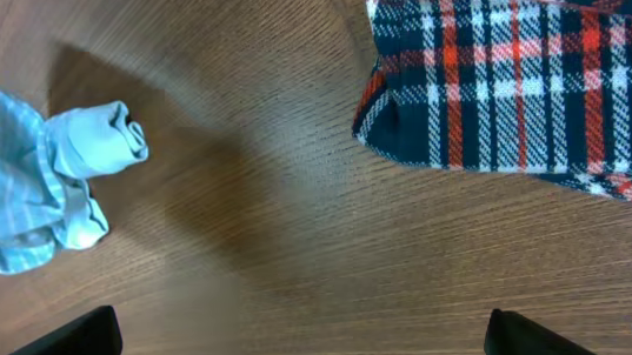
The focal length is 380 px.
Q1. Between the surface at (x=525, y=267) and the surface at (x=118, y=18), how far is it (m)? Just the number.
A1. 0.252

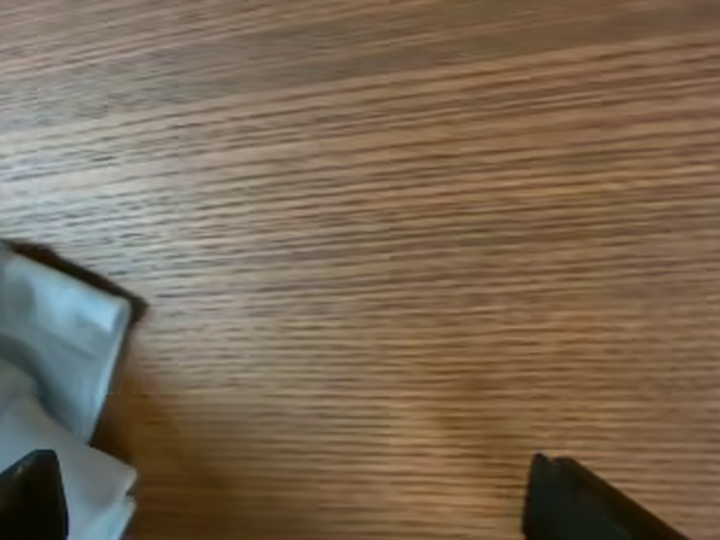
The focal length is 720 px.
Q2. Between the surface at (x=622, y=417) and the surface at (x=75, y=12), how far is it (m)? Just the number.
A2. 0.155

